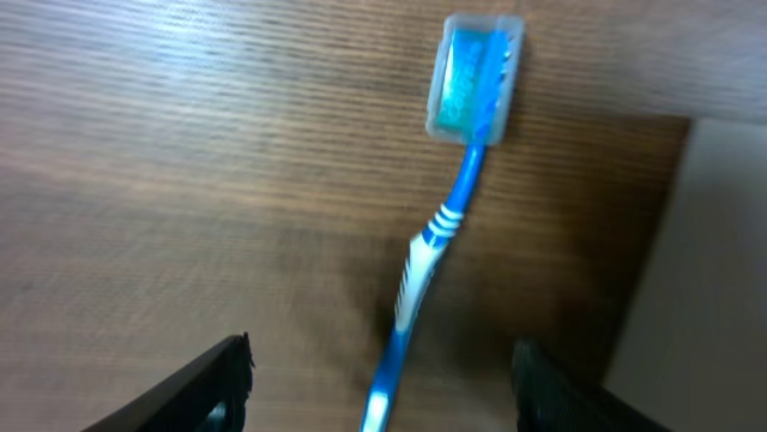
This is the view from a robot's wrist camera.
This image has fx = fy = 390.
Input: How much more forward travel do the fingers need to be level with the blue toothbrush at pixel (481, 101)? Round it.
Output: Roughly 5cm
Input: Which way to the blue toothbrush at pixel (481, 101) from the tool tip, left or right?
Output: Right
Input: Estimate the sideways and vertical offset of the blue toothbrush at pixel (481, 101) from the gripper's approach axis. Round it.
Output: 3cm right; 5cm up
